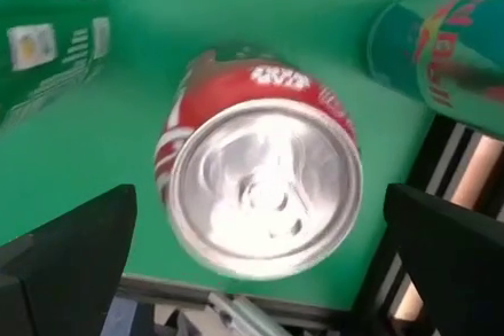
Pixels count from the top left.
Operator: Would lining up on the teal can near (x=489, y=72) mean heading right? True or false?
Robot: True
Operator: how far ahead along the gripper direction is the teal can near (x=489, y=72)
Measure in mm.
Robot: 16 mm along the approach axis.
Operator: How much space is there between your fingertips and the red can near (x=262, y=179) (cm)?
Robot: Approximately 1.1 cm.
